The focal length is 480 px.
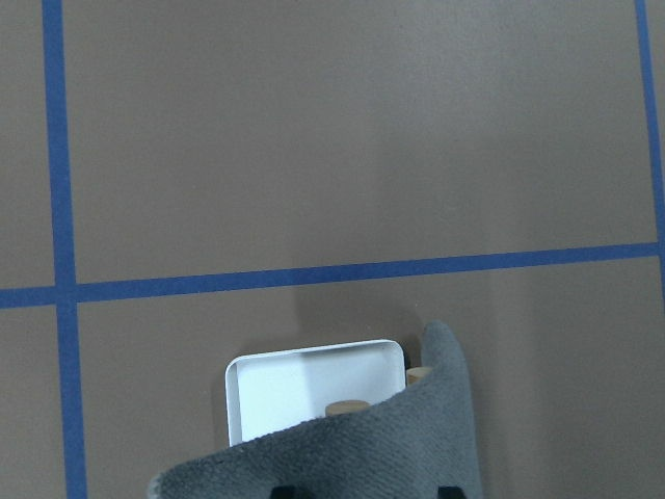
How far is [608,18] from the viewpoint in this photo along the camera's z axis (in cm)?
35.3

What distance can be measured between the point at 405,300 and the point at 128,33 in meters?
0.223

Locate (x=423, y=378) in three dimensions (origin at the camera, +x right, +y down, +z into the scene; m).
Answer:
(0.040, 0.056, 0.213)

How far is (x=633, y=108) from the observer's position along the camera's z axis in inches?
13.92

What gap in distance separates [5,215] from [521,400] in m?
0.324

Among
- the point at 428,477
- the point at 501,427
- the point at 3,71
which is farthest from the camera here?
the point at 501,427

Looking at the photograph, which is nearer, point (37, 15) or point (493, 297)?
point (37, 15)

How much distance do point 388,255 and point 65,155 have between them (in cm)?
19.0

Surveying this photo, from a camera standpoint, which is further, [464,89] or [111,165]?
[464,89]

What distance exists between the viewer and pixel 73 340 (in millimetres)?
255

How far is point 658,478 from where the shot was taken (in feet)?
1.124

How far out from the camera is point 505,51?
0.329 metres

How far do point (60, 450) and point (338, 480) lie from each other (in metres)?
0.171

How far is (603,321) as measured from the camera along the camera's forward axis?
0.338 metres

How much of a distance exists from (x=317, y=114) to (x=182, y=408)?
187 mm

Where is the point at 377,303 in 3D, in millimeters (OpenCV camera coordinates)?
(27, 31, 298)

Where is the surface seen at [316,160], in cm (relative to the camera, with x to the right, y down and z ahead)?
(-1.0, -5.6, 29.3)

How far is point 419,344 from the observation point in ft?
0.994

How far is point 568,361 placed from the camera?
0.329 metres

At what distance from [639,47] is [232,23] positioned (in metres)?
0.298

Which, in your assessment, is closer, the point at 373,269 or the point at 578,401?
the point at 373,269

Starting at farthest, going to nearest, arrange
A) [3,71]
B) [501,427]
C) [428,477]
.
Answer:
[501,427] > [3,71] > [428,477]

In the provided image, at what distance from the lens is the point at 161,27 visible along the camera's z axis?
0.274 meters
